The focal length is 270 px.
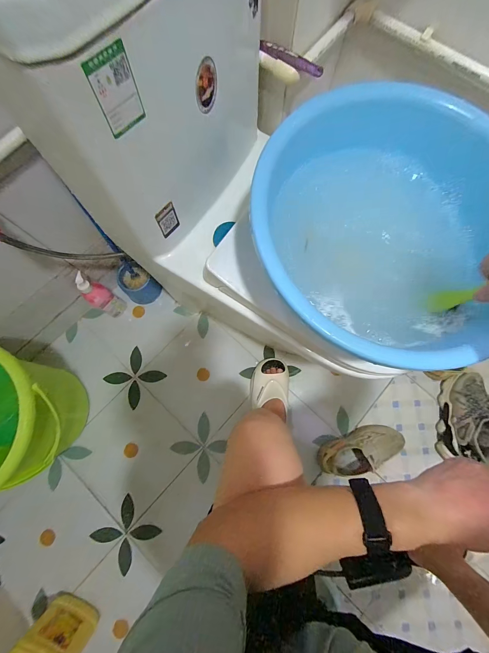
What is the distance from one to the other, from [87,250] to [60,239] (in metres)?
0.087

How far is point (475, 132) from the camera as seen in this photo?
0.364 m

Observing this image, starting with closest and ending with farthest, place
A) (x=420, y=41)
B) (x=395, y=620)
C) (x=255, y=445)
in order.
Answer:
(x=255, y=445), (x=420, y=41), (x=395, y=620)

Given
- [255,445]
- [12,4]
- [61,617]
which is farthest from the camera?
[61,617]

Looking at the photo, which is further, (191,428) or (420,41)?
(191,428)

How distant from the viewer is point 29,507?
742 mm

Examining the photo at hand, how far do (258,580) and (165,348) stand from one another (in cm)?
67.8

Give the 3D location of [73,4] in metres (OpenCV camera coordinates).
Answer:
(-0.130, -0.243, 0.201)

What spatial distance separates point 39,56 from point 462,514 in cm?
54.9

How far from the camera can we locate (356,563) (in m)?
0.293

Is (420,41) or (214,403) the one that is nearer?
(420,41)

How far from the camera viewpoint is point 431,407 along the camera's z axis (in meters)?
0.818

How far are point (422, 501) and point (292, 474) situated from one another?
0.139 meters

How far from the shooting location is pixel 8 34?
0.602 feet

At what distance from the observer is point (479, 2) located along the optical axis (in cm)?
45.0

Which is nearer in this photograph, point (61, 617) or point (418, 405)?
point (61, 617)

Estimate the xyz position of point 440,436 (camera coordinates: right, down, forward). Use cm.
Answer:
(58.7, 33.0, 79.4)

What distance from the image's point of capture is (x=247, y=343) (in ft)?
2.818

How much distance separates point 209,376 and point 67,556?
1.994ft

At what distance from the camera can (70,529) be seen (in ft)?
2.431

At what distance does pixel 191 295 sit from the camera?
2.839 ft

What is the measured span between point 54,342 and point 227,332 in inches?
20.75

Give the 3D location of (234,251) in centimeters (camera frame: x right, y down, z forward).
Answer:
(-1.7, -12.5, 44.5)
